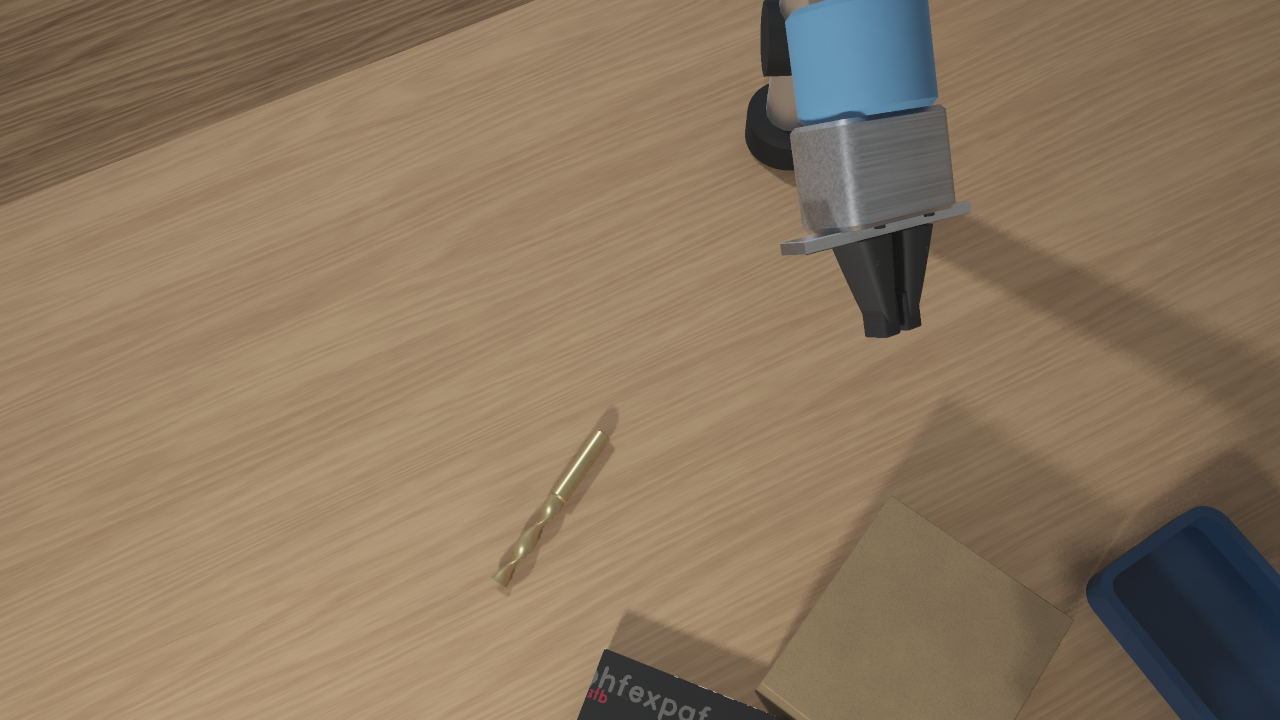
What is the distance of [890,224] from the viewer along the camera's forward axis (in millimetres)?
454

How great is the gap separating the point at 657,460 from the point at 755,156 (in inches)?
10.37

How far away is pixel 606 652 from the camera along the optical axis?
0.628m

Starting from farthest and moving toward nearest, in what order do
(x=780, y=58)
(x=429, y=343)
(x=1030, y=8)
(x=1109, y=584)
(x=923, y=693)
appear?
(x=1030, y=8)
(x=429, y=343)
(x=780, y=58)
(x=1109, y=584)
(x=923, y=693)

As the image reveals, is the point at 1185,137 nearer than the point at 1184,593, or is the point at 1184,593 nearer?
the point at 1184,593

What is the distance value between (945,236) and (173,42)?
149.7cm

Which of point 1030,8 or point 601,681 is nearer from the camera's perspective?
point 601,681

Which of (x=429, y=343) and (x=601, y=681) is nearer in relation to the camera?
(x=601, y=681)

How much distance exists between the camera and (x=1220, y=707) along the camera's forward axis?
61.9 centimetres

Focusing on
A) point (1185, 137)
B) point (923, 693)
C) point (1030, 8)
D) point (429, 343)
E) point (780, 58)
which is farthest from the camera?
point (1030, 8)

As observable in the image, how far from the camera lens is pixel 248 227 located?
786 mm

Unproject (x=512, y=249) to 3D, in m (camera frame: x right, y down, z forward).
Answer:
(-0.098, -0.085, 0.771)

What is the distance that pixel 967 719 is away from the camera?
0.579 metres

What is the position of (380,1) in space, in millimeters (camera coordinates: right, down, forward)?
(-457, -632, 1763)

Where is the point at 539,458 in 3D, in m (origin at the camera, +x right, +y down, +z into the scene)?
(-0.070, 0.069, 0.701)

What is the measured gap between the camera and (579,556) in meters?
0.671

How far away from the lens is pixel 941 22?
85.3 centimetres

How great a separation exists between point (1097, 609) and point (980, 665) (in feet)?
0.351

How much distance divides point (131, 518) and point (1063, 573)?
2.071ft

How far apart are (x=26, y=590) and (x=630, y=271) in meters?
0.470

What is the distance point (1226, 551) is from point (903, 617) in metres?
0.231

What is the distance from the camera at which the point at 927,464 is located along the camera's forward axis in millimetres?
692

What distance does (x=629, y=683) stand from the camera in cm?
62.0
